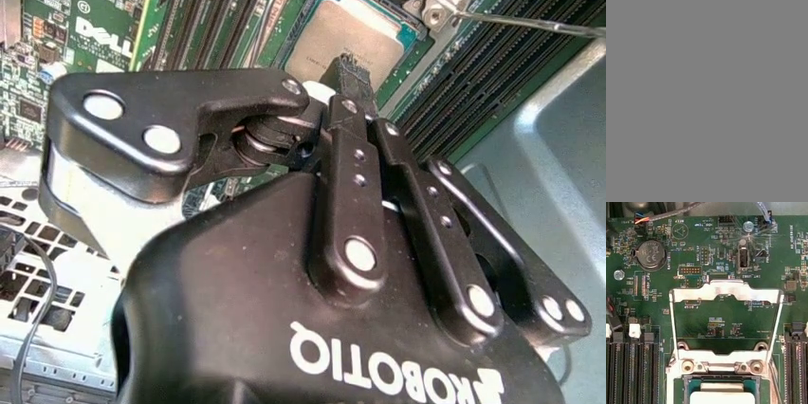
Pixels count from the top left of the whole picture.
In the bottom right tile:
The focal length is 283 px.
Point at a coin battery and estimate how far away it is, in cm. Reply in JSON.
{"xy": [652, 254], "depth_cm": 20.1}
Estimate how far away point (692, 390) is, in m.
0.189
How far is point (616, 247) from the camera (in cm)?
20.9
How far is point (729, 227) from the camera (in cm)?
20.7
